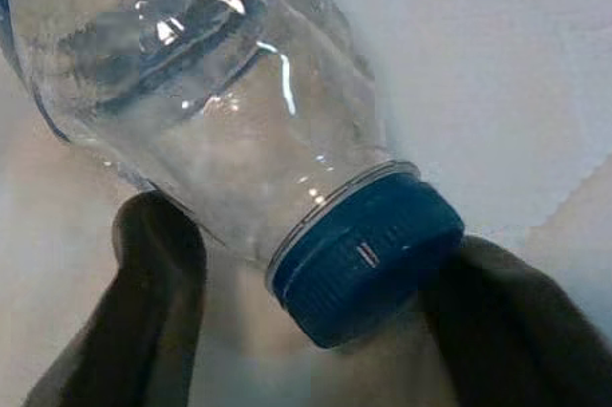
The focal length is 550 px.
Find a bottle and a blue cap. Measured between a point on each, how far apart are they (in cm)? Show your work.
Bottle: at (165, 30), depth ~ 9.3 cm
Blue cap: at (362, 261), depth ~ 7.9 cm
Offset in the image plane ~ 4.9 cm
Depth offset = 9.3 - 7.9 = 1.4 cm
Total distance = sqrt(offset in the image plane**2 + depth offset**2) = sqrt(4.9**2 + 1.4**2) = 5.1 cm
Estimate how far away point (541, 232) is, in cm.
10.0
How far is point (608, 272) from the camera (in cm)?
9.4
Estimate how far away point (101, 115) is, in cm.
9.8
